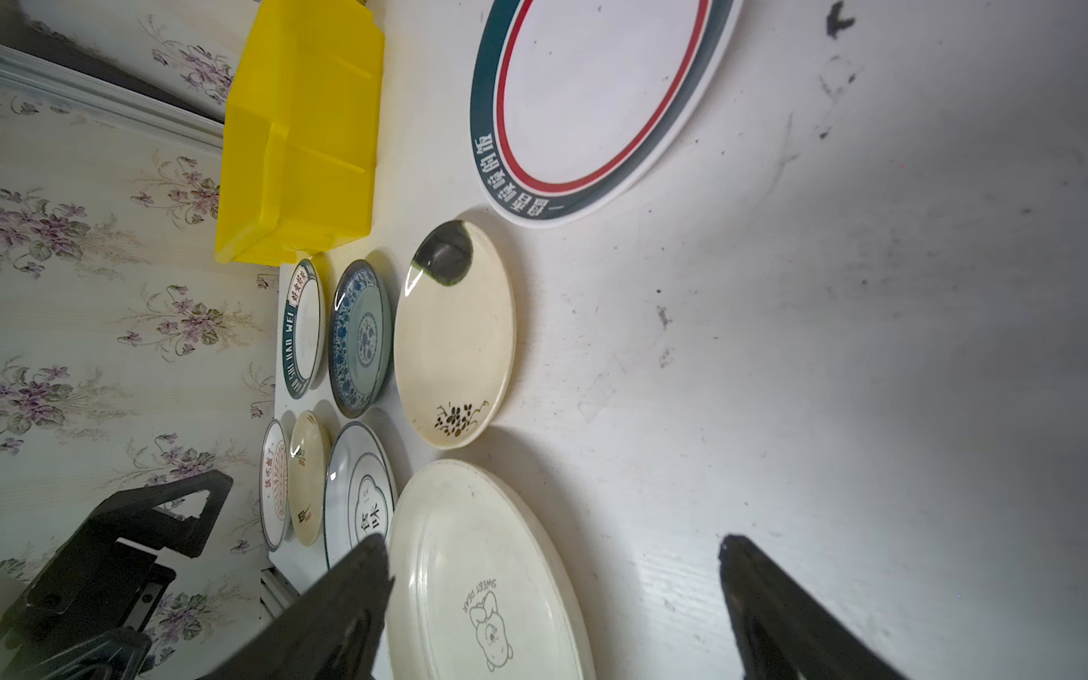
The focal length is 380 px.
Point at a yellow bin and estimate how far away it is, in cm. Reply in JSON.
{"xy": [300, 135], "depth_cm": 35.5}
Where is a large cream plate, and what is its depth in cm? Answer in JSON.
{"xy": [455, 310], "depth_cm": 29.1}
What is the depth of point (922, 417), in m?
0.116
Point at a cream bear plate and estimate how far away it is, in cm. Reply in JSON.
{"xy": [481, 612], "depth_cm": 25.1}
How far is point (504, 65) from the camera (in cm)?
25.6
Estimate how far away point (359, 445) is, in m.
0.389
